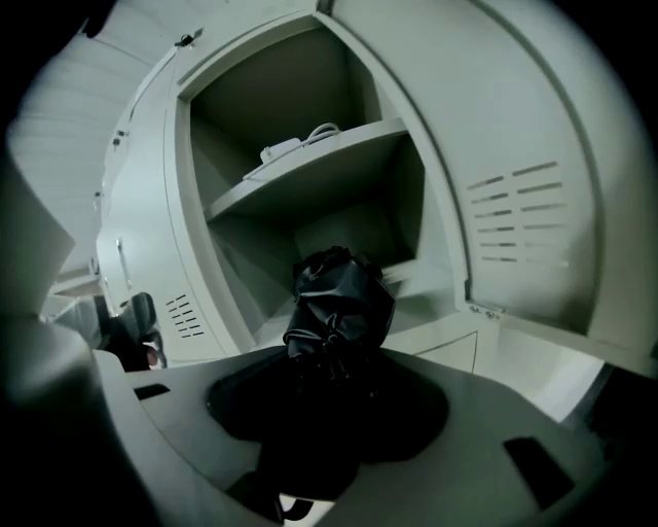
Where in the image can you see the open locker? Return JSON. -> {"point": [309, 237]}
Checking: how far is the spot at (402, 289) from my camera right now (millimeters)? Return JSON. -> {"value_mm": 209}
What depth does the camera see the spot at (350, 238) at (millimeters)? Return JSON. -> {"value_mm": 519}
